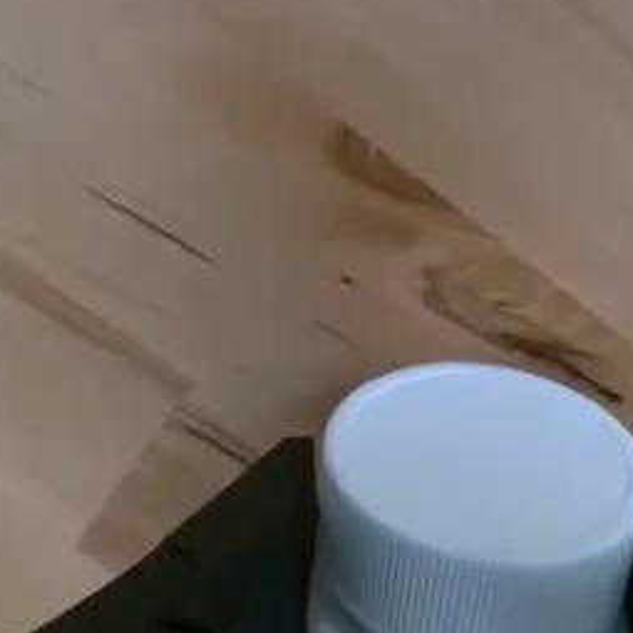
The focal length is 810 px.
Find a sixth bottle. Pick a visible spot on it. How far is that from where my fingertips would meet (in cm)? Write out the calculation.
Where the fingertips would meet: at (473, 470), depth ≈ 10.9 cm
Sixth bottle: at (485, 515), depth ≈ 8.4 cm
Ahead = object depth − fingertip depth = 8.4 − 10.9 = -2.5 cm
Right of the fingertips ≈ -0.1 cm
Down from the fingertips ≈ 0.0 cm
Distance = √(ahead² + right² + down²) = √((-2.5)² + (-0.1)² + 0.0²) = 2.5 cm
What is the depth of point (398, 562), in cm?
8.2
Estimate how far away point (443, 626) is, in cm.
8.3
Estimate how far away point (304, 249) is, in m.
0.099
